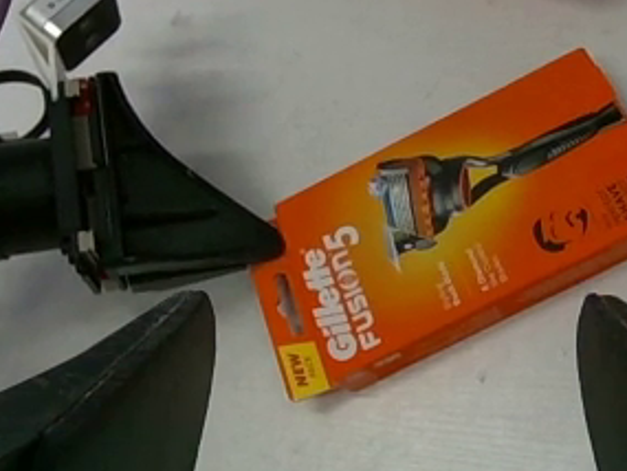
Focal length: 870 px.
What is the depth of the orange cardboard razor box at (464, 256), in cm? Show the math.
Real size: about 10.0 cm
Opposite edges: (406, 139), (497, 321)
Size in pixels = sqrt((497 - 406)^2 + (321 - 139)^2) = 203 px
Distance from the camera = focal length * real size / size in pixels = 870 * 10.0 / 203 = 42.9 cm
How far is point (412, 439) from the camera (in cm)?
39.5
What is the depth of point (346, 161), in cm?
46.8
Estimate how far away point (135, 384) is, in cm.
10.6
